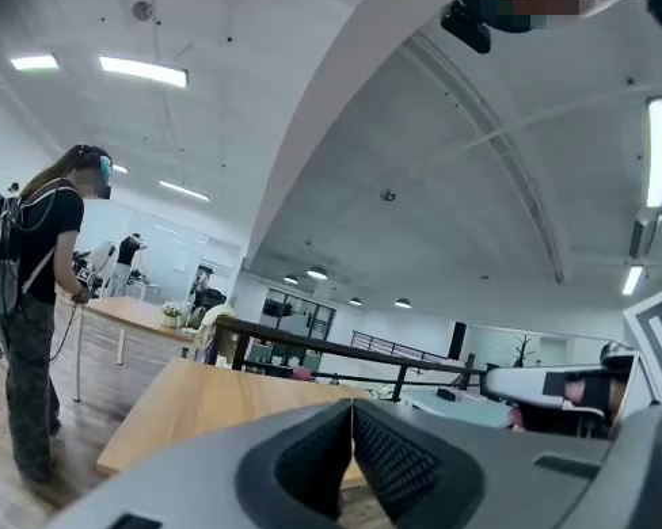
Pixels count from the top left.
Query: Can the camera see the desk right now? Return a boolean.
Result: true
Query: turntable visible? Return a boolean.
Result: false
